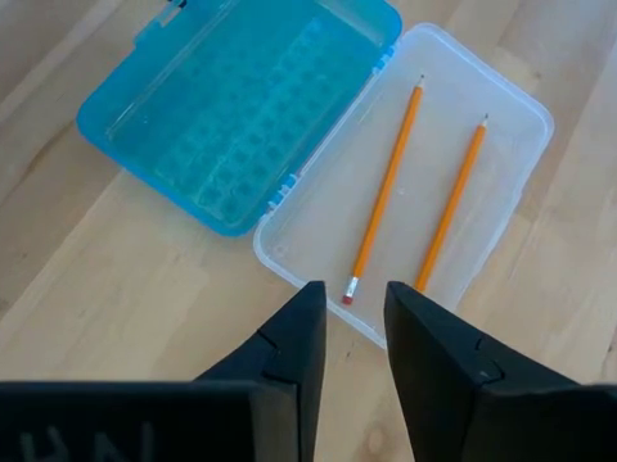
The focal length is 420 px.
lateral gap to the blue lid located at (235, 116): left 0.070 meters
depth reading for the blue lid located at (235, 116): 0.305 meters
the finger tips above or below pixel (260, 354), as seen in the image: above
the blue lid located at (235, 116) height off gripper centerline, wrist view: up 0.034 meters
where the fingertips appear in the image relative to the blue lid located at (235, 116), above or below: below
